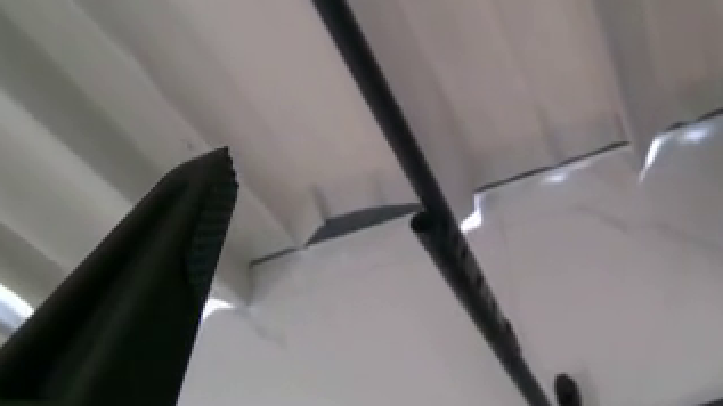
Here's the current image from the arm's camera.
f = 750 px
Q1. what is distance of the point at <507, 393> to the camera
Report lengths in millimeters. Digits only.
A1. 1317

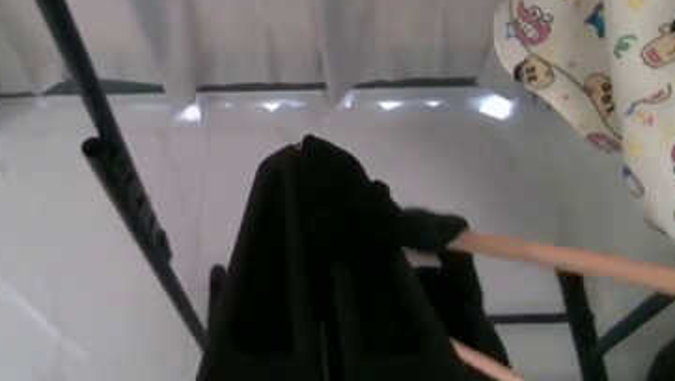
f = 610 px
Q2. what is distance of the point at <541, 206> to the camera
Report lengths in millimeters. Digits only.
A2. 1412

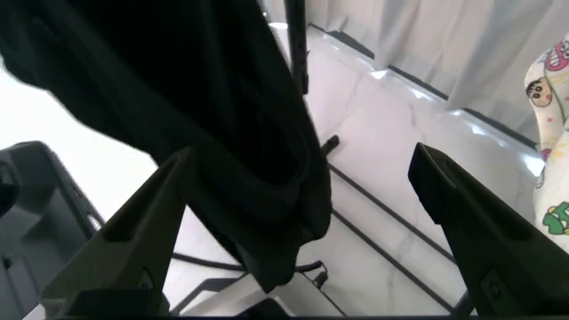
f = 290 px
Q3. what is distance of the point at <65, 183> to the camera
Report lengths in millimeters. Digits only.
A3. 341

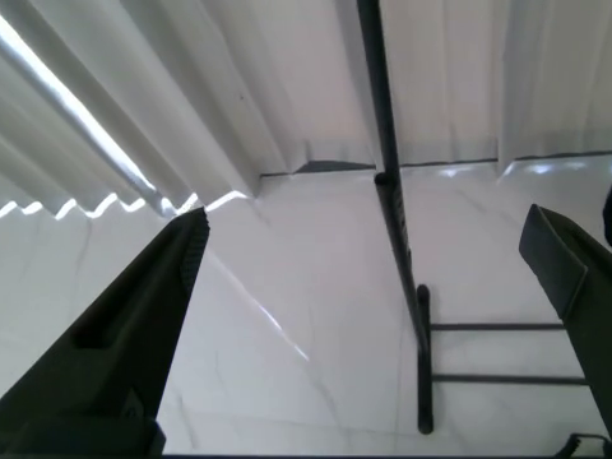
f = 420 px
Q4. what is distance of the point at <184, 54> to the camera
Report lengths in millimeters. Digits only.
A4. 1274

